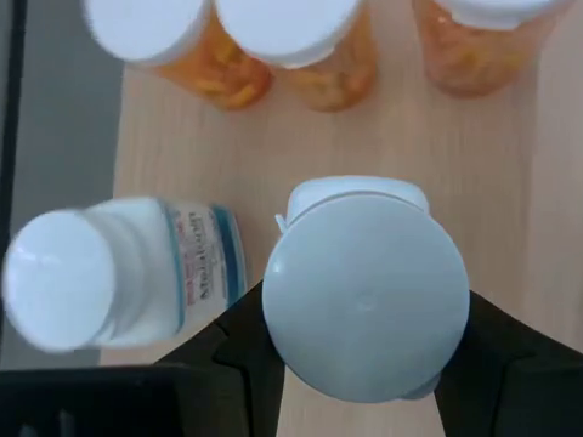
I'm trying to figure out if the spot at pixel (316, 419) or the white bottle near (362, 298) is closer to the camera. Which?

The white bottle near (362, 298).

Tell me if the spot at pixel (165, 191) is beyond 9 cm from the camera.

Yes.

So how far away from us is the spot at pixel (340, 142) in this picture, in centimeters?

17.5 cm.

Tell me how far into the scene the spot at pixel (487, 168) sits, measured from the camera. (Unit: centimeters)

15.5 cm.

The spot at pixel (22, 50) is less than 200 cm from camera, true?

Yes.

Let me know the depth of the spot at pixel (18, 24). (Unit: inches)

57.2 in.

